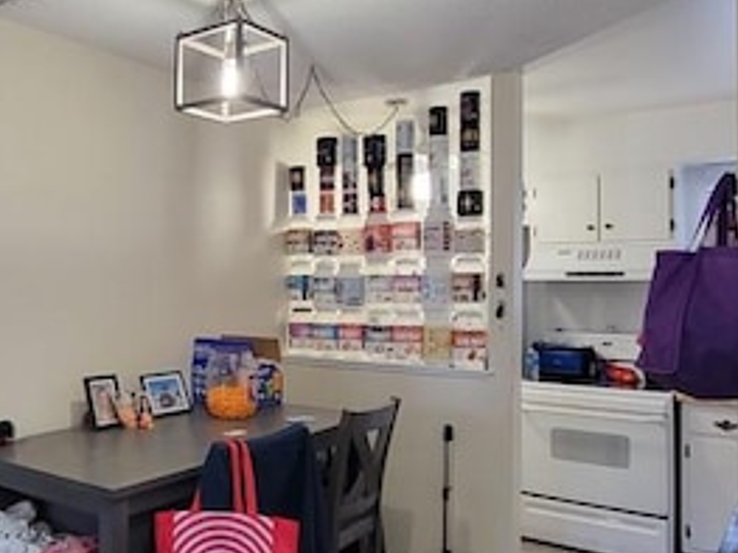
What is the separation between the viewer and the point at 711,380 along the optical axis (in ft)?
8.00

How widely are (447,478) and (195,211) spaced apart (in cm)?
172

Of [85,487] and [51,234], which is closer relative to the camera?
[85,487]

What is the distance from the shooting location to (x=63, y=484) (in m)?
1.99

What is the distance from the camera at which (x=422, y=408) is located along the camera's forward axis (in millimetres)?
3685

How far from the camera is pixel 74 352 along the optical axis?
271 centimetres

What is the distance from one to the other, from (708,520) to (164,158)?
127 inches

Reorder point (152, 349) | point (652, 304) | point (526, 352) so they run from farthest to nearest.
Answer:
1. point (526, 352)
2. point (152, 349)
3. point (652, 304)

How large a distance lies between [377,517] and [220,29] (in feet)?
6.72

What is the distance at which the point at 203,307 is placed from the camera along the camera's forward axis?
137 inches

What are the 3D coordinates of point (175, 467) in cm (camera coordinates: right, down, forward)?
(-61, 59, 219)

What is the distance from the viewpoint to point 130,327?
9.89ft

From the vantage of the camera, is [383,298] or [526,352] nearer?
[383,298]

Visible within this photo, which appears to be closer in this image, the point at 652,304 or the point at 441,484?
the point at 652,304

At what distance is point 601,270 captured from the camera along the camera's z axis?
4694 millimetres

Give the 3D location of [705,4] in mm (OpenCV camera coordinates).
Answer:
(1149, -986, 3049)

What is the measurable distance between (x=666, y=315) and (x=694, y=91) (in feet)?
7.39

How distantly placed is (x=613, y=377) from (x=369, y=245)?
1.68 meters

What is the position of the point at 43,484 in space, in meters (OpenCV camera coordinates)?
(-0.98, 0.63, 2.04)

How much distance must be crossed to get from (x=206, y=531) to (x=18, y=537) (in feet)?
2.03

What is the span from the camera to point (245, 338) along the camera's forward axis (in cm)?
365

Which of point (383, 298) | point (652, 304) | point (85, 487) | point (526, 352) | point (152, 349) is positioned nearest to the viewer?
point (85, 487)

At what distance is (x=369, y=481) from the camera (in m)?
2.98
